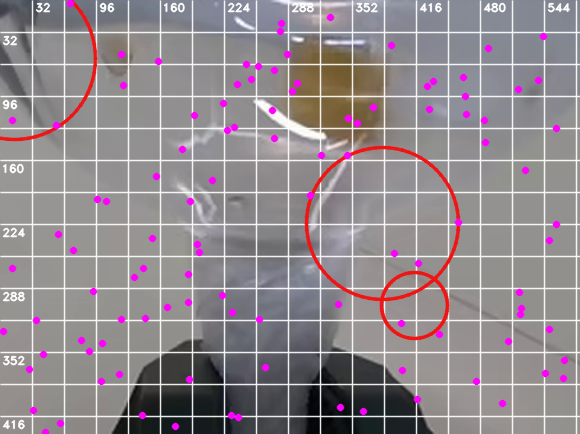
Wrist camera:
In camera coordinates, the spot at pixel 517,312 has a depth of 23.3 cm.
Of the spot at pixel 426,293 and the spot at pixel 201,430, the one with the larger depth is the spot at pixel 426,293.
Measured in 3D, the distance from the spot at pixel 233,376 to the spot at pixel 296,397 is 0.7 cm.
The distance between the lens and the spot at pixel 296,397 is 8.2 cm.
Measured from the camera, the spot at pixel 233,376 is 8.1 cm away.
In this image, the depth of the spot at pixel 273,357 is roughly 8.3 cm.
